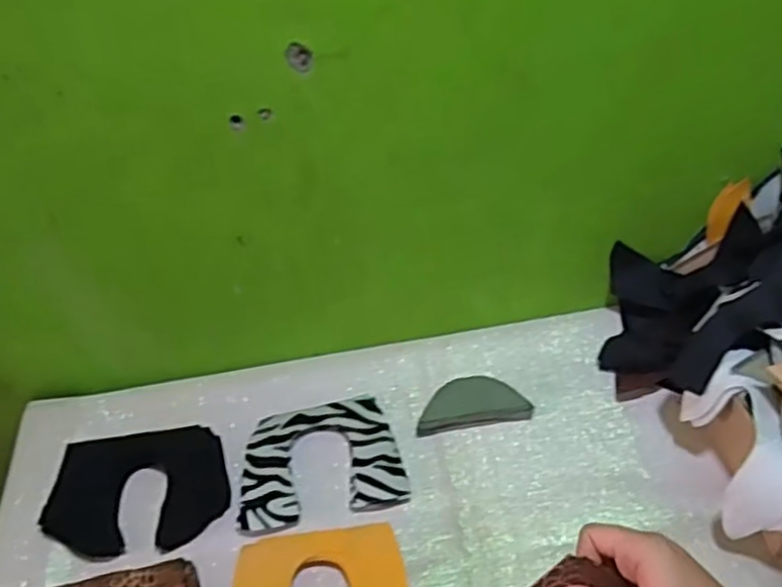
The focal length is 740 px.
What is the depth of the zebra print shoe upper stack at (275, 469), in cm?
70.8
